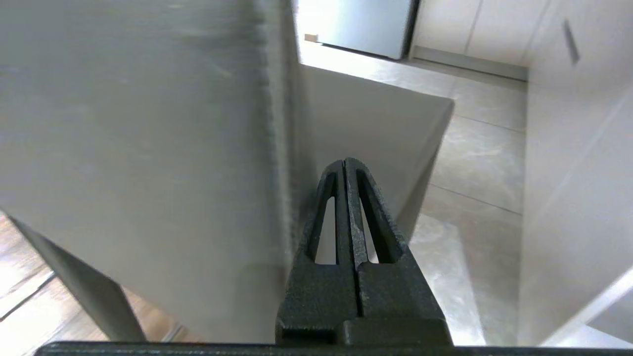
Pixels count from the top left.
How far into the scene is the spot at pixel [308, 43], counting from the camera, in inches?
84.0

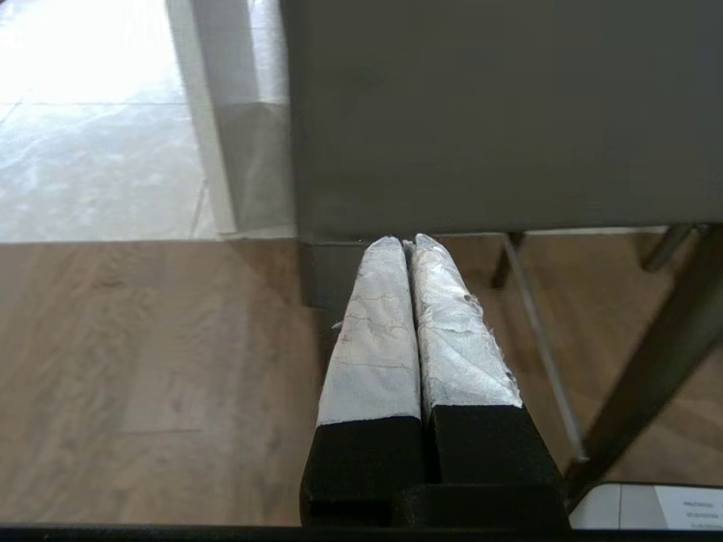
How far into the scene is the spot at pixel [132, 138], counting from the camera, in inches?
50.4

